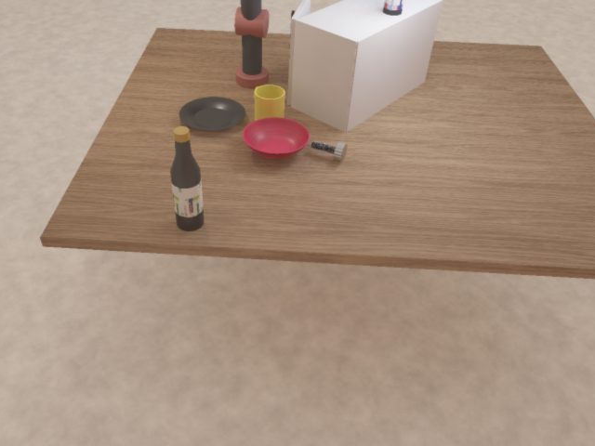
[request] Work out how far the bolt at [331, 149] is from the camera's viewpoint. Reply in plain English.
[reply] 1.37 m from the camera.
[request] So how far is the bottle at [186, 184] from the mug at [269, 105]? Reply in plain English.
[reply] 0.45 m or so.
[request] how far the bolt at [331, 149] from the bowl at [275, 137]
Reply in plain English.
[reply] Close to 0.16 m.
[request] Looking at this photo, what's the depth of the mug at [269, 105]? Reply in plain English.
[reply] It's about 1.44 m away.
